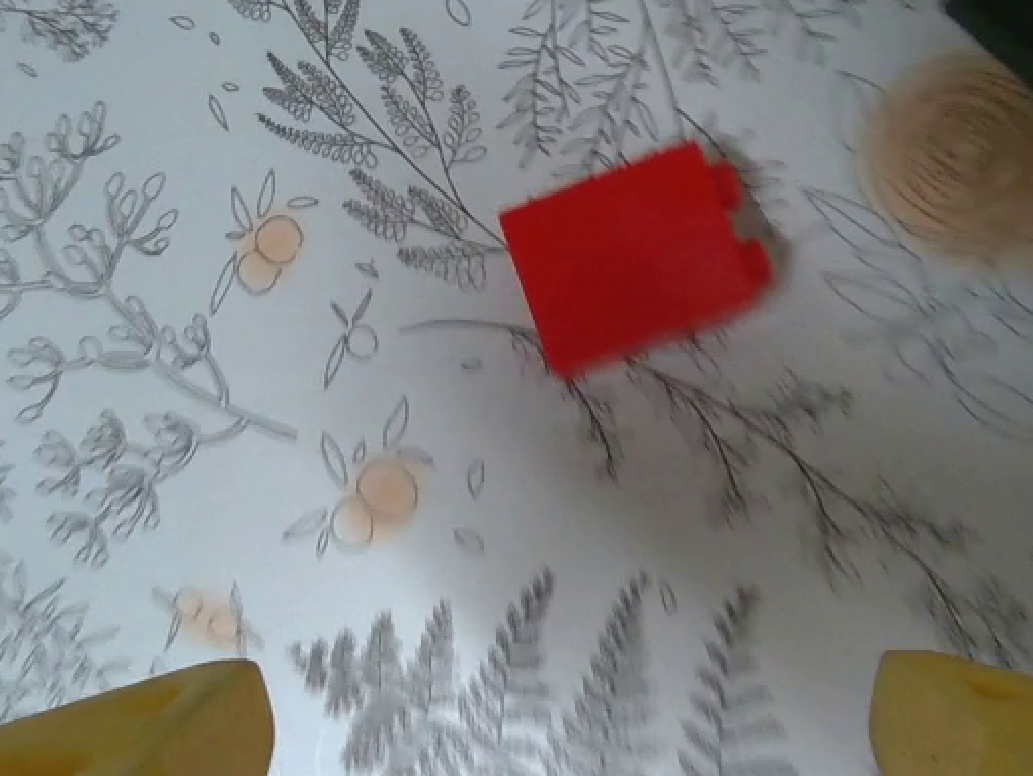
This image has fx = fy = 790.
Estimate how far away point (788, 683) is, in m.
0.142
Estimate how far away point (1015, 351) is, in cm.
14.4
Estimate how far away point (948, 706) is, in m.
0.077
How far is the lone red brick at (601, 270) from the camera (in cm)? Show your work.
Real size ~ 3.9 cm
Endpoints: (528, 299), (734, 220)
Size in pixels = sqrt((734 - 528)**2 + (299 - 220)**2) = 221 px
Depth = focal length * real size / size in pixels = 790 * 3.9 / 221 = 13.9 cm
